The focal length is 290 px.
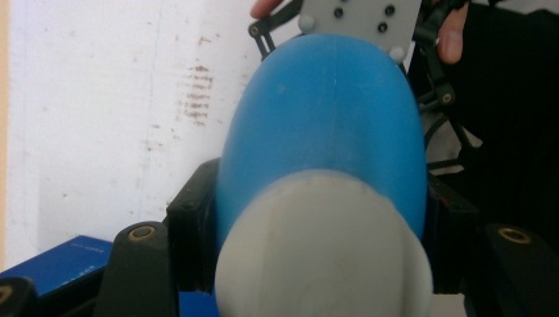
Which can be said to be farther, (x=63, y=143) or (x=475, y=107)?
(x=475, y=107)

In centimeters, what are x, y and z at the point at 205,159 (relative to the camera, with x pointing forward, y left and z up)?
(39.5, 10.2, -0.1)

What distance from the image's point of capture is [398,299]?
0.051 meters

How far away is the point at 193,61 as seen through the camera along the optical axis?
37.7cm

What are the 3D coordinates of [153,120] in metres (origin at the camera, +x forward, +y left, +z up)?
(0.393, 0.173, 0.052)

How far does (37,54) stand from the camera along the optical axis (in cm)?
38.6

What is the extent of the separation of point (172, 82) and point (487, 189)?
49.9cm

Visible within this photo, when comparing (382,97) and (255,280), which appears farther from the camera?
(382,97)

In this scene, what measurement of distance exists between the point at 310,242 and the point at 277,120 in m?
0.032

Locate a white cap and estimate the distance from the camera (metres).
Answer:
(322, 251), 0.052 metres

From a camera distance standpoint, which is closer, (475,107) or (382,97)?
(382,97)

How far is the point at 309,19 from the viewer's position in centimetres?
18.4

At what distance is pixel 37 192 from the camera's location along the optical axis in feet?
1.368

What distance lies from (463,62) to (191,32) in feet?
1.310

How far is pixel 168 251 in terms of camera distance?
0.063 metres

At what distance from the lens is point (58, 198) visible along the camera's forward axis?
1.373 ft

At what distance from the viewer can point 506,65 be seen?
0.406 m

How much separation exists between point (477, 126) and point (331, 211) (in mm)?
509
